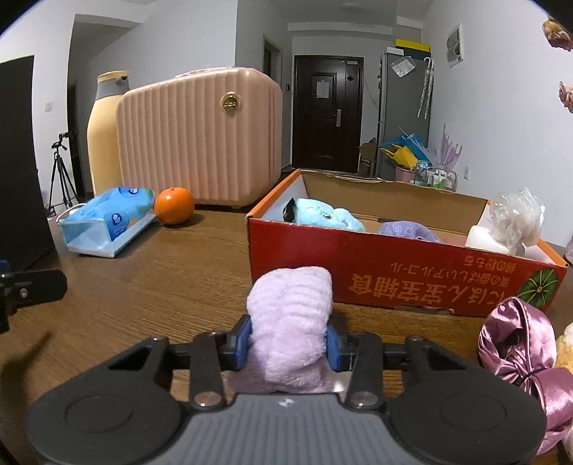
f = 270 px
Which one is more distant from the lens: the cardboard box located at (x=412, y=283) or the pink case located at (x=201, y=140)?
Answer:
The pink case
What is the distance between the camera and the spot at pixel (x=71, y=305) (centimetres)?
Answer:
Approximately 20.7 cm
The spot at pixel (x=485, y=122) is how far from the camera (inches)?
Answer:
Approximately 43.0 in
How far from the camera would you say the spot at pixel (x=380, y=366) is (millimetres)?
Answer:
Approximately 72 mm
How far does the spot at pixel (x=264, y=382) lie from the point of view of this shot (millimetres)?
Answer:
Approximately 109 mm
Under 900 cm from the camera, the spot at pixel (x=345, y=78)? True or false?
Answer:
True
